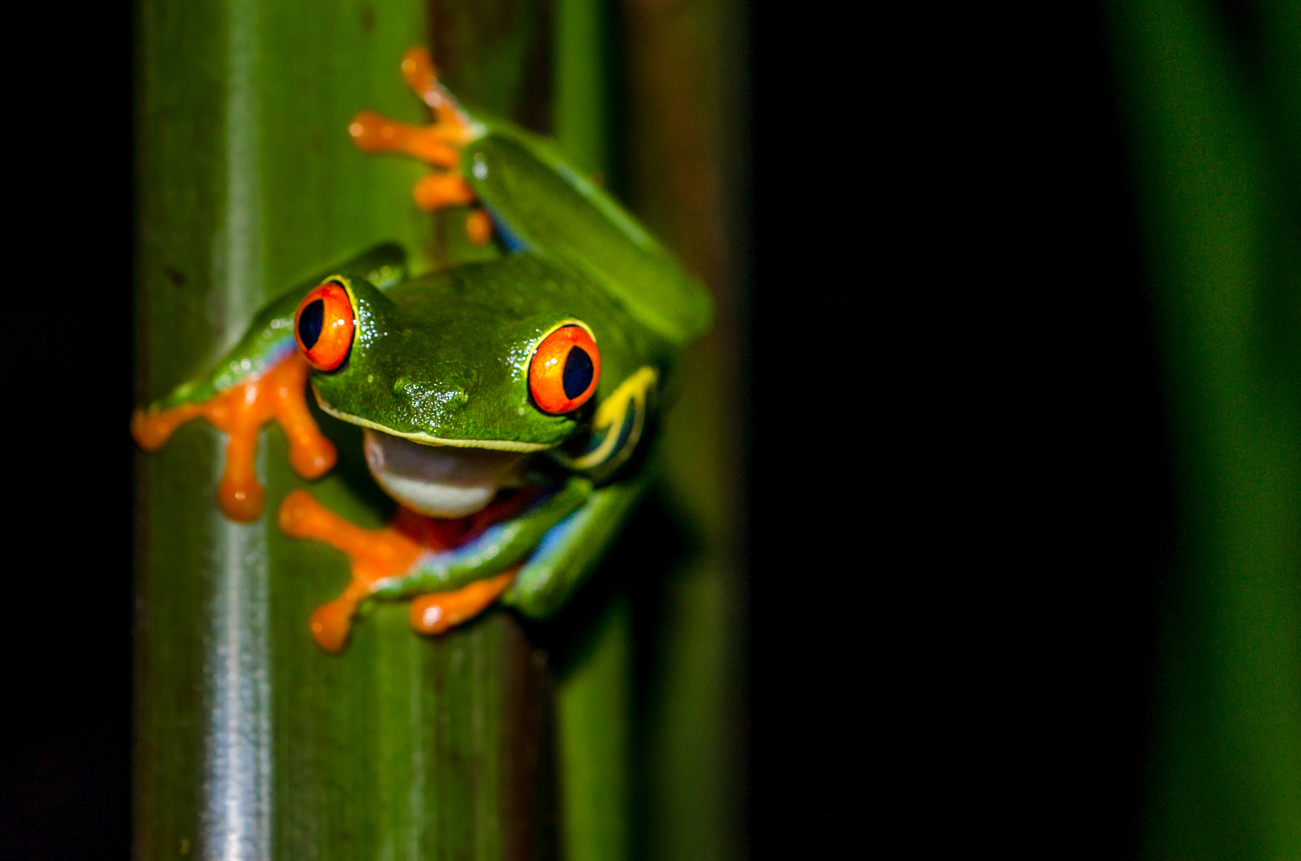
The camera depth at the surface at (680, 309) is 0.131 m.
The depth of the red-eyed tree frog is 0.106 m.
Out of the surface at (1079, 53) and the surface at (483, 375), closest to the camera is the surface at (483, 375).
